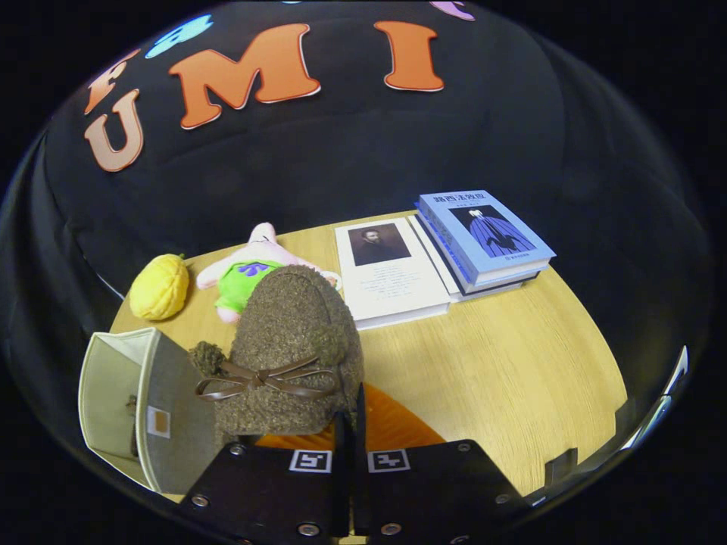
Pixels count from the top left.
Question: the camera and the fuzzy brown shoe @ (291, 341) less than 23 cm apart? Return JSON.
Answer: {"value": true}

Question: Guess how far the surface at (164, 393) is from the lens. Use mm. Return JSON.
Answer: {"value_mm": 174}

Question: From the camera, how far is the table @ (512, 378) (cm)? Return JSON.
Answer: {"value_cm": 28.8}

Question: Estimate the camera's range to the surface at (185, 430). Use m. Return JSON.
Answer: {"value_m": 0.172}

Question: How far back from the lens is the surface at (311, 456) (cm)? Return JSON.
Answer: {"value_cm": 6.0}

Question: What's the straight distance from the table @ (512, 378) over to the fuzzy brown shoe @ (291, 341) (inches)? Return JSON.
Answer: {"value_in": 13.2}

